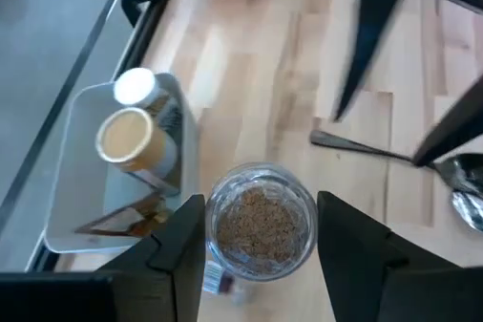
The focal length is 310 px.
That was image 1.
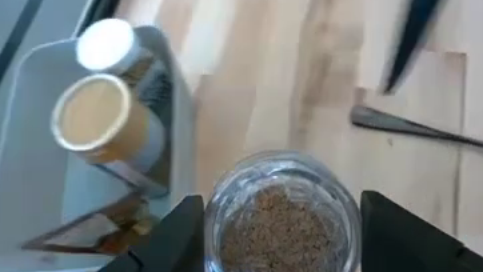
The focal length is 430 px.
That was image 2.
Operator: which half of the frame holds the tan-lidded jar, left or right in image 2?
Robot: left
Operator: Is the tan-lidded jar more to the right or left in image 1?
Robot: left
